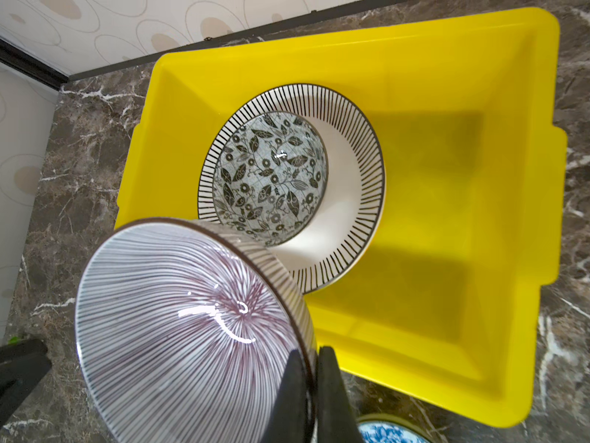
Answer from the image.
**Between the surface at (123, 211) and the surface at (334, 274), which is further from where the shot was taken?**
The more distant is the surface at (123, 211).

**Which is the more distant of the surface at (262, 233) and the surface at (23, 167)?**
The surface at (23, 167) is deeper.

**Say the depth of the surface at (388, 75). (in cm)**
It's about 22.0 cm away.

**Can you tell how far the surface at (561, 293) is from the camera? (in cm)**
Around 19.7 cm.

**please estimate depth for the surface at (277, 47)
(in cm)**
It's 22.9 cm away.

**Taking depth into account, what's the distance between the surface at (123, 211) and the surface at (388, 75)? (in cm)**
Looks like 29.5 cm.

